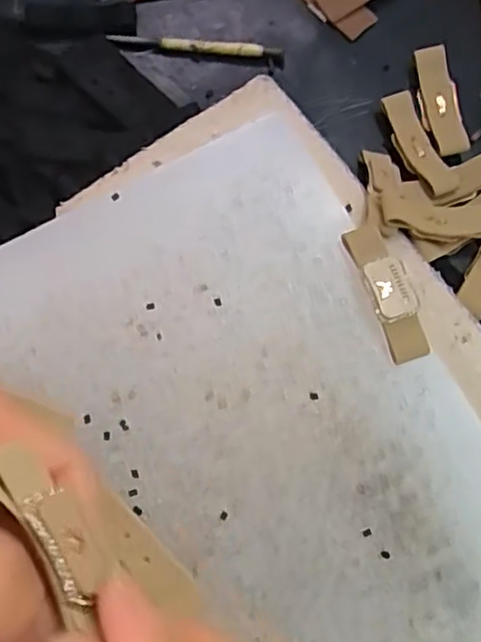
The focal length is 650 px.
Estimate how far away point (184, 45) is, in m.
0.346
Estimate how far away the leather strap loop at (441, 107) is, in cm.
33.7
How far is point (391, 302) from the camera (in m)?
0.261
